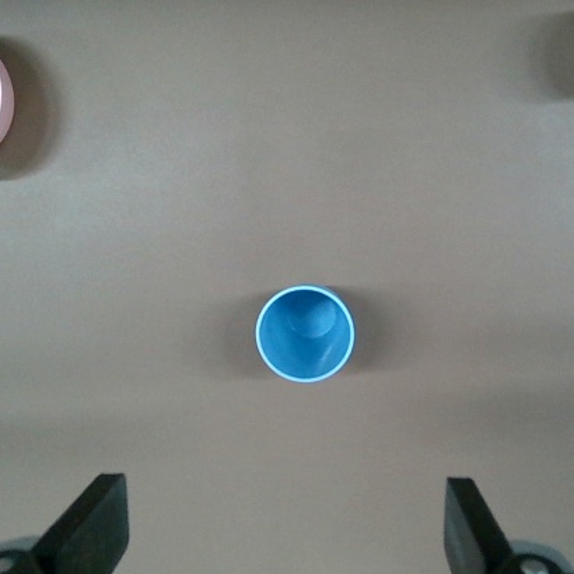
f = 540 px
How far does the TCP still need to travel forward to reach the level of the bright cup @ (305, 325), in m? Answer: 0.376 metres.
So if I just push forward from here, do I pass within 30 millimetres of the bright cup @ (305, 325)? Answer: Yes.
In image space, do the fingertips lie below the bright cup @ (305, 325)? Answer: Yes.
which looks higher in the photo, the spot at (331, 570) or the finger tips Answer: The finger tips.
